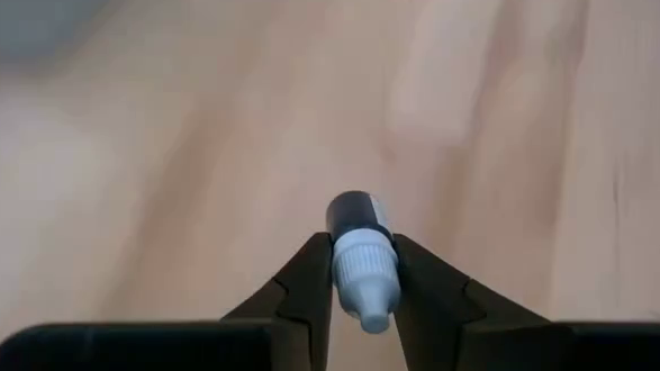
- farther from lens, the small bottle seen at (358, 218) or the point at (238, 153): point at (238, 153)
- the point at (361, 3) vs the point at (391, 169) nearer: point at (391, 169)
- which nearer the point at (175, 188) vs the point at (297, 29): point at (175, 188)
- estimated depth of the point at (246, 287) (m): 0.158
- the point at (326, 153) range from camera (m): 0.177
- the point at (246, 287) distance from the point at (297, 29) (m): 0.135
